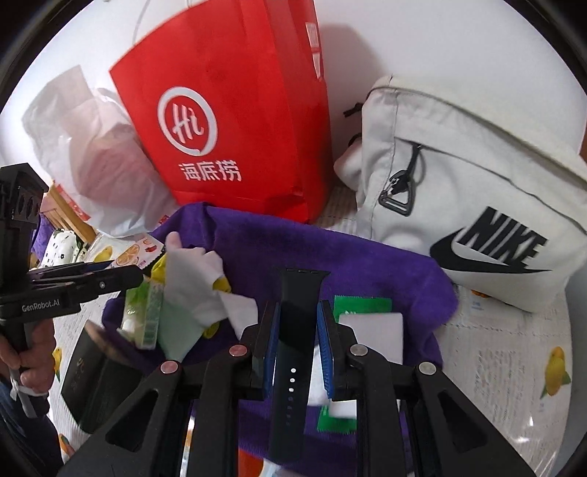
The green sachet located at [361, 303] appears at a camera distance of 7.9in.
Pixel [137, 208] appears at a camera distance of 11.4in.
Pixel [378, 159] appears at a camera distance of 7.6in.
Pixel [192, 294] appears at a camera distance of 7.3in.
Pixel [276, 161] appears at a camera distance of 7.8in.
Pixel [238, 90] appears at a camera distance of 5.8in.
